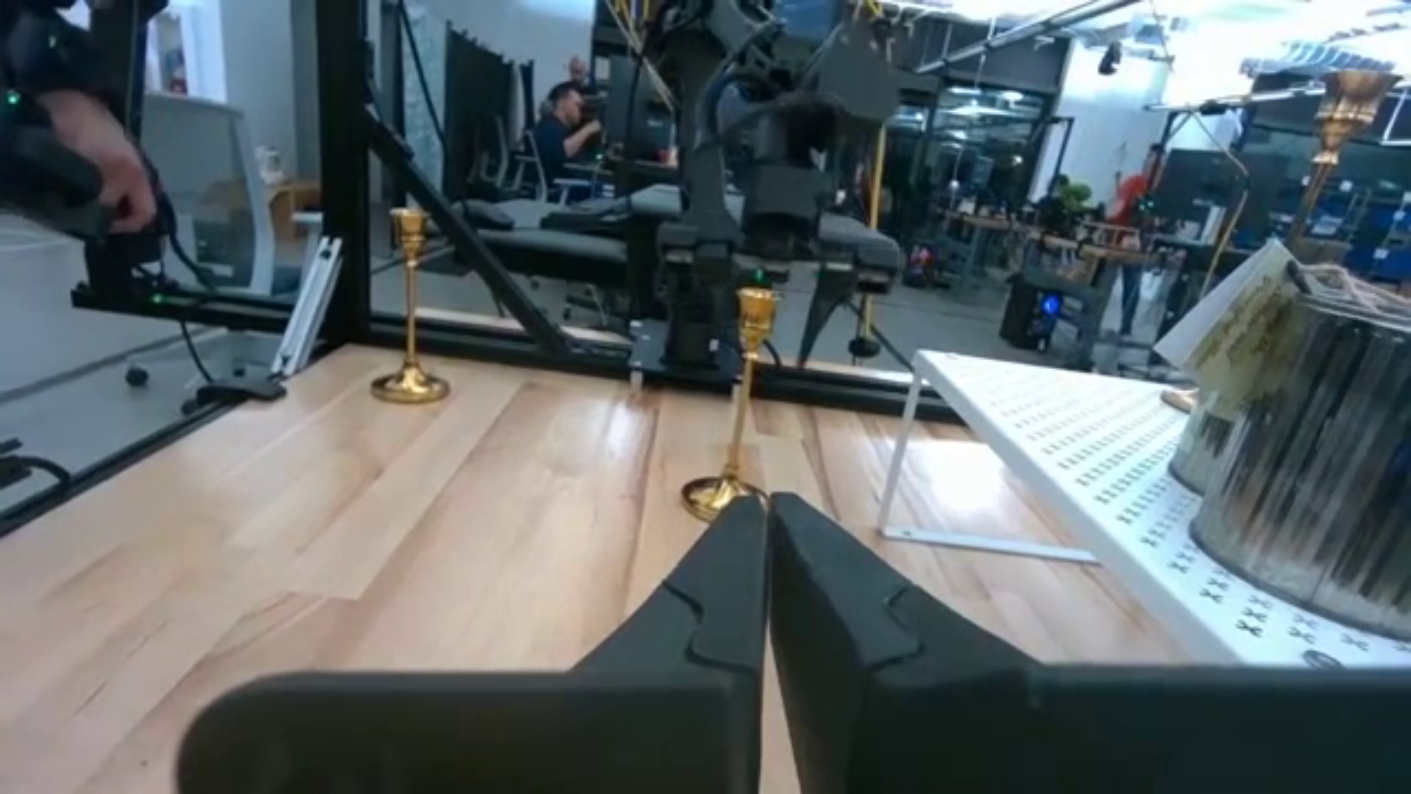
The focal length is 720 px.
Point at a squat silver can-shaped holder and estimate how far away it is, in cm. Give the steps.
Location: (1301, 526)
Edges: (1300, 298), (1300, 605)
Size in pixels = 605 - 298 = 307 px
Physical size: about 9.9 cm
Distance = focal length * physical size / size in pixels = 720 * 9.9 / 307 = 23.2 cm
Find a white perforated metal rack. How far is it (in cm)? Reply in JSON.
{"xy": [1081, 428], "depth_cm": 37.2}
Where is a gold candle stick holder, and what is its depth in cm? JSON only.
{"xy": [408, 387], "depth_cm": 64.1}
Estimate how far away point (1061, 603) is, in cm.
46.5
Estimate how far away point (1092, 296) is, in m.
4.25
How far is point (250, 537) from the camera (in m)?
0.41
